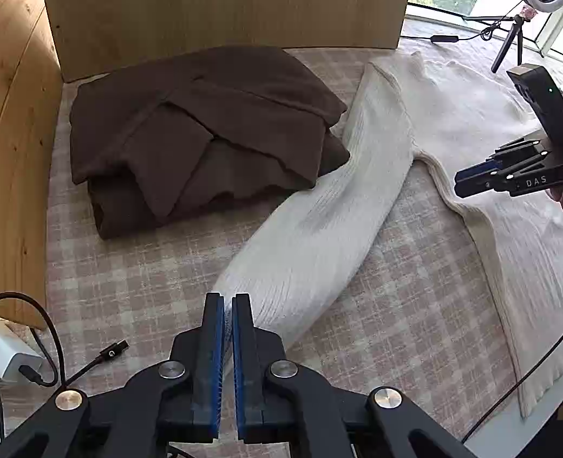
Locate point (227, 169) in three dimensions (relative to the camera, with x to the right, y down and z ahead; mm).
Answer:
(-44, -49, 270)

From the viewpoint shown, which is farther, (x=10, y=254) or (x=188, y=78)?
(x=188, y=78)

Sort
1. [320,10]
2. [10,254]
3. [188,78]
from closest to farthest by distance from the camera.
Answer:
[10,254] → [188,78] → [320,10]

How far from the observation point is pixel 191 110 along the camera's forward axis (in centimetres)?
27.6

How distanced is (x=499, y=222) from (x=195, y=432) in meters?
0.436

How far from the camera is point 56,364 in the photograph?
209mm

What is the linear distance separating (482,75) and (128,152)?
689 millimetres

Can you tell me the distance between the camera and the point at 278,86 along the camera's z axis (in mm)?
315

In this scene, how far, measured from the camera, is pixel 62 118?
31.0 centimetres

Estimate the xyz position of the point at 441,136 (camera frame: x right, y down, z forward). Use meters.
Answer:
(0.227, -0.123, 0.414)

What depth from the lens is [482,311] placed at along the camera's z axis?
309 mm

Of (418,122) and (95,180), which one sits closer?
(95,180)

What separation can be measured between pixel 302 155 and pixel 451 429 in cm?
30.1

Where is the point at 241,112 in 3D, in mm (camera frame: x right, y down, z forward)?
(-35, -107, 291)

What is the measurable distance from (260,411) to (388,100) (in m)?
0.446

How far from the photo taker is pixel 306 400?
6.9 centimetres

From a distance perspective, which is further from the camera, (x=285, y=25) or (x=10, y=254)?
(x=285, y=25)

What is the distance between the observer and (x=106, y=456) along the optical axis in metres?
0.046

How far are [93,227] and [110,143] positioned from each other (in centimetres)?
8.0

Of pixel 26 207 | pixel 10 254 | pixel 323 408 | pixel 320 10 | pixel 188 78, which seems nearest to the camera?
pixel 323 408

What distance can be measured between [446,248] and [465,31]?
70.6 cm

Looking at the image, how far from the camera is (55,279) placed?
237 mm

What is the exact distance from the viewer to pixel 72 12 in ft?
0.853
